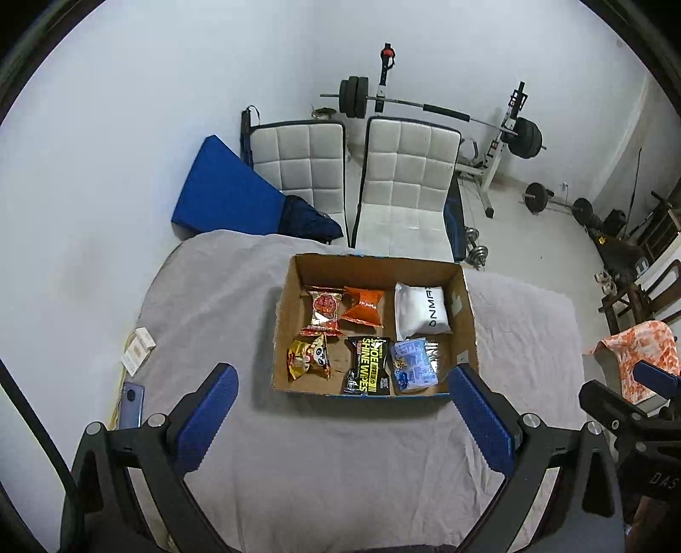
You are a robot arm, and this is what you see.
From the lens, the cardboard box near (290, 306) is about 47 centimeters away.
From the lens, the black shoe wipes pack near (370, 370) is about 46 centimeters away.
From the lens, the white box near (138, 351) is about 43 centimeters away.
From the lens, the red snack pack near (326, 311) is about 50 centimeters away.
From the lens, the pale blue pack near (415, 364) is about 43 centimeters away.
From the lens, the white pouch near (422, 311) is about 47 centimeters away.
